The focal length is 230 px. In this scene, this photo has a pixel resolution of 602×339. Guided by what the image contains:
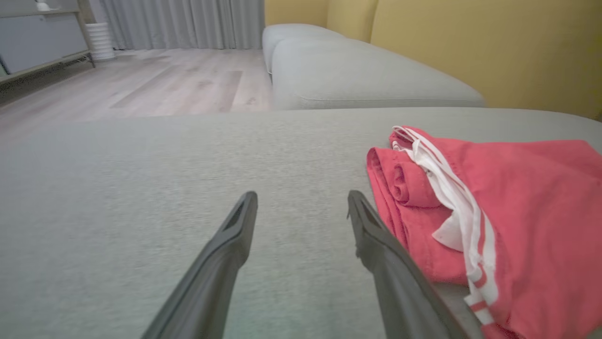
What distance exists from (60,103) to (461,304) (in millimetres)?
2143

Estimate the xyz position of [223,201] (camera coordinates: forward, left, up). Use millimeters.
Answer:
(180, 61, -17)

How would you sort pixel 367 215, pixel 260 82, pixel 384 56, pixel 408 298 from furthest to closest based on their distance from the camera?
pixel 260 82, pixel 384 56, pixel 367 215, pixel 408 298

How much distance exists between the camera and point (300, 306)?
0.404ft

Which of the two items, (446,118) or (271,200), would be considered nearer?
(271,200)

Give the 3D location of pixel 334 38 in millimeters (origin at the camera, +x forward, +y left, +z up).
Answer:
(1229, -176, 768)

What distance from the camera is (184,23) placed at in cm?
295.2

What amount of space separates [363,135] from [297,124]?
8.7 centimetres

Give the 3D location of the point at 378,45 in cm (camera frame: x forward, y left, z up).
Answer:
(133.2, -45.3, 79.2)

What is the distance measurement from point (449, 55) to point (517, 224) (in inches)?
35.05

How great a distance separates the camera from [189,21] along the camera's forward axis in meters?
2.948

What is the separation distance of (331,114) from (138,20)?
12.680ft

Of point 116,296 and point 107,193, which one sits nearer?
point 116,296

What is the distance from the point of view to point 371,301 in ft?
0.414

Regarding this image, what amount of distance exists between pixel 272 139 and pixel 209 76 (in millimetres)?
2032

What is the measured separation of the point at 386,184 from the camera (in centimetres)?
19.2

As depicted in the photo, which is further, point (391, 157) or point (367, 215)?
point (391, 157)

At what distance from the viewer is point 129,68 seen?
83.56 inches

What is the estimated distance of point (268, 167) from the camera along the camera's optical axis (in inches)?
8.54

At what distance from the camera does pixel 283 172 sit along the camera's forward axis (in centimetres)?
21.1

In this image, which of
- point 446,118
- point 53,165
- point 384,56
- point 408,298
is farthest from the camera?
point 384,56

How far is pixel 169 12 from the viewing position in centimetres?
286.0

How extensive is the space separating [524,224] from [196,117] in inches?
14.54
